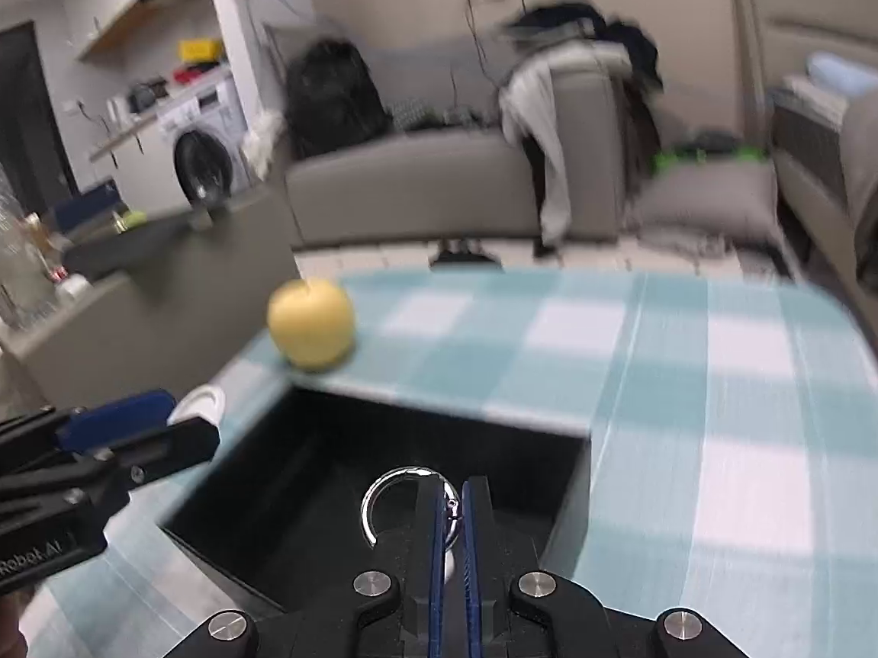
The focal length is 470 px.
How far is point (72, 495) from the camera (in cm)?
9.9
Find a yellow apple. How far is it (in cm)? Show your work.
Pixel: (310, 316)
Edge pixels: (310, 279), (310, 370)
Span in pixels = 370 - 279 = 91 px
Real span: about 7.7 cm
Distance = focal length * real span / span in pixels = 470 * 7.7 / 91 = 39.8 cm
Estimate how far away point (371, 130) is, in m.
1.494
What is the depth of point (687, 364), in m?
0.320
